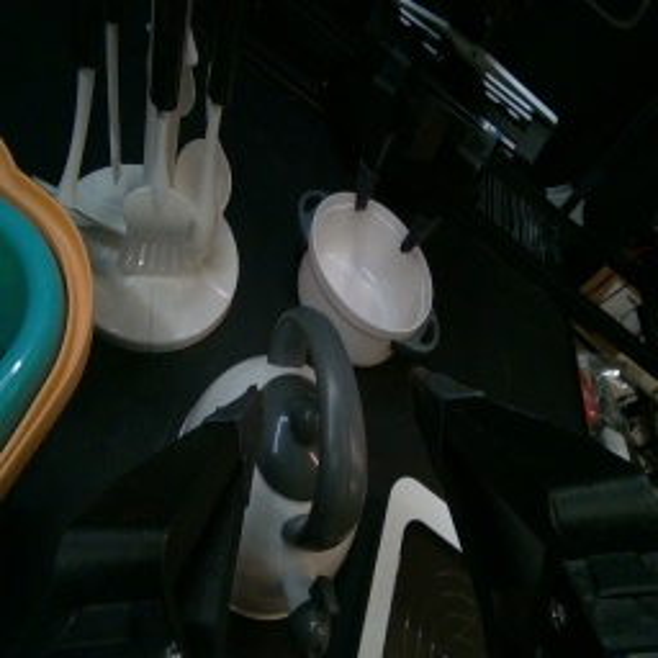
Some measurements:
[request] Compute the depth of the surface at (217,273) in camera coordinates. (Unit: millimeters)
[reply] The surface at (217,273) sits about 320 millimetres away.
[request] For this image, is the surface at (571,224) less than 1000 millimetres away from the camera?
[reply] Yes
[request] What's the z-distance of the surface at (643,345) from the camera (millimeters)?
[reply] About 501 millimetres from the camera.
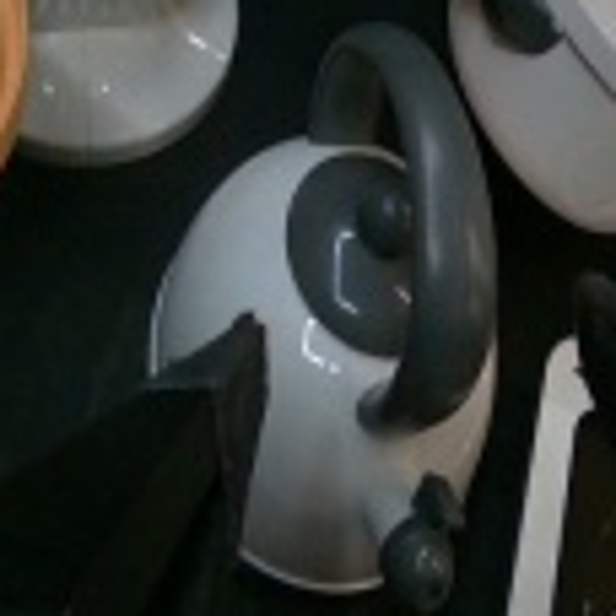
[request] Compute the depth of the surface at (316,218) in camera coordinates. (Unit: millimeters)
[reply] The surface at (316,218) sits about 258 millimetres away.
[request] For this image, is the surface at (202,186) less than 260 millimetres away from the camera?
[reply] No
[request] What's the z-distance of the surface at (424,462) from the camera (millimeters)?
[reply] About 251 millimetres from the camera.
